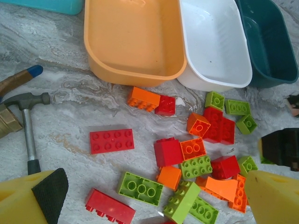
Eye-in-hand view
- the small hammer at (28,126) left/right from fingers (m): left: 0.165
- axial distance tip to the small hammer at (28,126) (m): 0.136
